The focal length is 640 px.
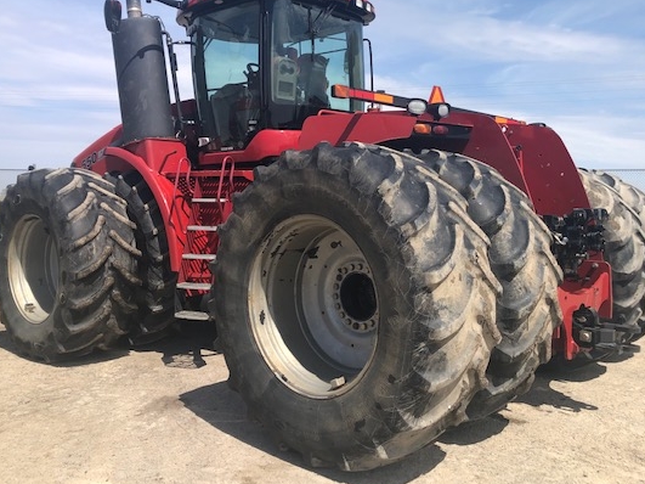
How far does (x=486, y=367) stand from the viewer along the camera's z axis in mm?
2905

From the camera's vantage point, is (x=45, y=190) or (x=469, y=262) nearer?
(x=469, y=262)

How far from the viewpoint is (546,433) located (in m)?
3.62

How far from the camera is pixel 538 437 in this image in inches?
141

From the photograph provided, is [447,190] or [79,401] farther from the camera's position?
[79,401]

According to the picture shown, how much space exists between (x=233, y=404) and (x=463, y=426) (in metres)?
1.45

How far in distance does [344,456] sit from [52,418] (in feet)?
6.50

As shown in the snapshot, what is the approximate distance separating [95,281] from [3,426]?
1.37 metres

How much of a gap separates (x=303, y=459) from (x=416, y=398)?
844 mm

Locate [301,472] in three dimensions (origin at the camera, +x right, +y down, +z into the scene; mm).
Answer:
(-102, 1135, 3171)

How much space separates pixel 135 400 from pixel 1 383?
1194 millimetres

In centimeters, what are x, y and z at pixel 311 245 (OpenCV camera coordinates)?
(-7, 2, 382)

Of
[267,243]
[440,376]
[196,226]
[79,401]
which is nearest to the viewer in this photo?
[440,376]

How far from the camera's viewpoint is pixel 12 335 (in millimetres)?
5482

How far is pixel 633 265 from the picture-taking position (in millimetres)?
4445

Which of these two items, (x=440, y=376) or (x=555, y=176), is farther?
(x=555, y=176)

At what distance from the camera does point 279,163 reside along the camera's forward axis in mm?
3446

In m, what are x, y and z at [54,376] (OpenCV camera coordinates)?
(-2.04, 1.02, 4.86)

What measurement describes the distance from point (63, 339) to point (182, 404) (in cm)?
143

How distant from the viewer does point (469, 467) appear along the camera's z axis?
10.4 feet

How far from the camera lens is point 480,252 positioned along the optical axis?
2813 mm

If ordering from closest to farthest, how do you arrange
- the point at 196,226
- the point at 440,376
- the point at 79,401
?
1. the point at 440,376
2. the point at 79,401
3. the point at 196,226

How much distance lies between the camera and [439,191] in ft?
9.76
